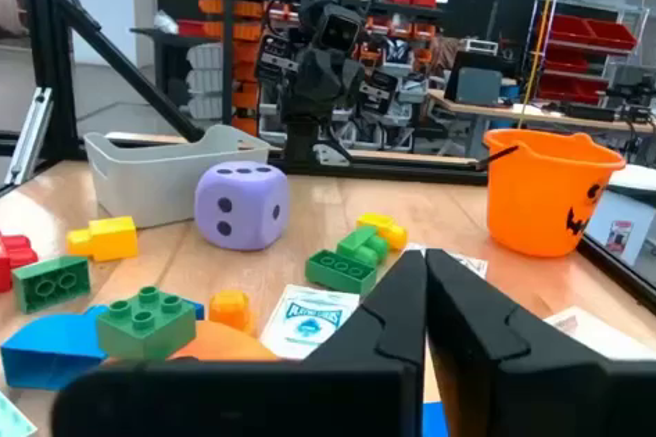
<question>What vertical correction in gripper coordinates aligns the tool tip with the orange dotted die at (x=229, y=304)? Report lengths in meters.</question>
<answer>0.127 meters down</answer>
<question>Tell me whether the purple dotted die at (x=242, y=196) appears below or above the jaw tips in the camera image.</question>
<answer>above</answer>
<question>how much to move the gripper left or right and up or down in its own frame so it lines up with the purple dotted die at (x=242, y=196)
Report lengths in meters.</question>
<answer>0.151 meters left; 0.113 meters down</answer>
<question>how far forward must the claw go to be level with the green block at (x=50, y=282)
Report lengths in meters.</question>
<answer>~0.213 meters</answer>
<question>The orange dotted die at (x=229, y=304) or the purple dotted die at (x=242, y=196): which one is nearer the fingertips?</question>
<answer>the orange dotted die</answer>
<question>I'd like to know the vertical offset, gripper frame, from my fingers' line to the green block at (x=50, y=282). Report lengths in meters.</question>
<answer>0.140 meters down</answer>
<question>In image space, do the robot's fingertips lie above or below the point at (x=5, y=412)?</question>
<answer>above</answer>
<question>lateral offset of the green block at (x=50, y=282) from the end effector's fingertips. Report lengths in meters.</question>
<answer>0.276 meters left</answer>
